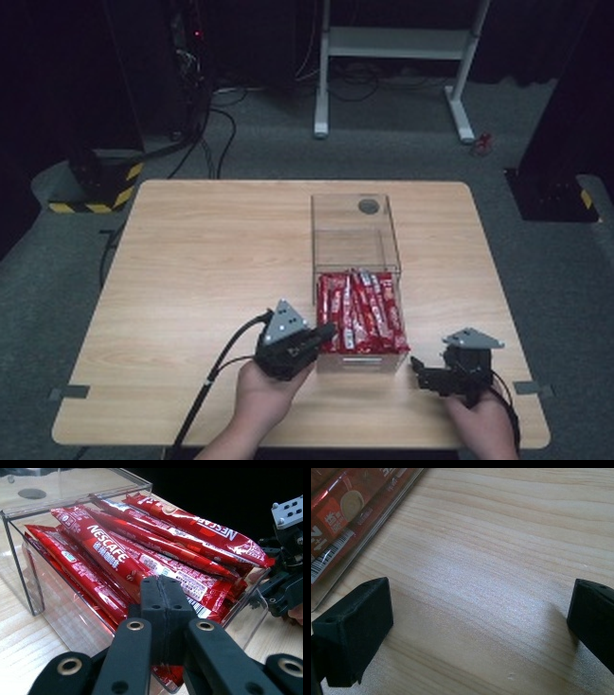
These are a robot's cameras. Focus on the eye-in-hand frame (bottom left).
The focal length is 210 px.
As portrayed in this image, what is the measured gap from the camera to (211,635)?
0.221ft

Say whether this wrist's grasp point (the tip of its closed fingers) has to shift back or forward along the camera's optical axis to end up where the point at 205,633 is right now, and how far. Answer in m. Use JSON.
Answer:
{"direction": "back", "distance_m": 0.045}

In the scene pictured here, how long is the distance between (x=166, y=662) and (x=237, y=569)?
0.108m

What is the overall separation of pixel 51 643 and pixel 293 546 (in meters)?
0.260

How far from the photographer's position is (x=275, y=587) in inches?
9.11

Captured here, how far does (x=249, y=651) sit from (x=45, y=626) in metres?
0.218

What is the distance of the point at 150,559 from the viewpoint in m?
0.156

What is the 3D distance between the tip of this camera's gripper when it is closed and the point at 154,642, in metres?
0.038

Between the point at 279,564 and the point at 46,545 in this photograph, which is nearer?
the point at 46,545

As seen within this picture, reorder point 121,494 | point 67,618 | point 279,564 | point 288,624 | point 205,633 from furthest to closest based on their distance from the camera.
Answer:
1. point 288,624
2. point 279,564
3. point 121,494
4. point 67,618
5. point 205,633

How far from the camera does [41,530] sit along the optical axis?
0.147 metres

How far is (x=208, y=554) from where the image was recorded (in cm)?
15.9

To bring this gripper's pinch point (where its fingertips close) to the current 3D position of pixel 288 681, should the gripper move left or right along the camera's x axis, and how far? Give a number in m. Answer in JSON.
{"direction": "right", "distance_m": 0.032}

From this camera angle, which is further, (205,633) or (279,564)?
(279,564)

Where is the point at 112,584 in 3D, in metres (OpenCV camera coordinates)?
(-0.025, 0.002, 0.130)

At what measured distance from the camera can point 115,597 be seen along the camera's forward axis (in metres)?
0.122

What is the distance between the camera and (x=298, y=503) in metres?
0.217

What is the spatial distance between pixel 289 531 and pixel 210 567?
0.412ft

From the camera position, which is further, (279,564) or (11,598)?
(279,564)

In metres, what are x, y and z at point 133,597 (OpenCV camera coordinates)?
(-0.009, 0.008, 0.109)

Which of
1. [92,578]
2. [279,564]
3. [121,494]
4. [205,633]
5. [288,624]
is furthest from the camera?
[288,624]

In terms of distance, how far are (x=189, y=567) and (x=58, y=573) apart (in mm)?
93

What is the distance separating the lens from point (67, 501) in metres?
0.163

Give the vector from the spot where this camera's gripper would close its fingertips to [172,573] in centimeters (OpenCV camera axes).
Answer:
(1.3, -1.3, 3.5)

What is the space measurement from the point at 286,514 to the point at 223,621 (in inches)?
6.15

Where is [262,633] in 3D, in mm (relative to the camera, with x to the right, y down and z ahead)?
(135, 63, 259)

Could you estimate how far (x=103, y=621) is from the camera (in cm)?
11.8
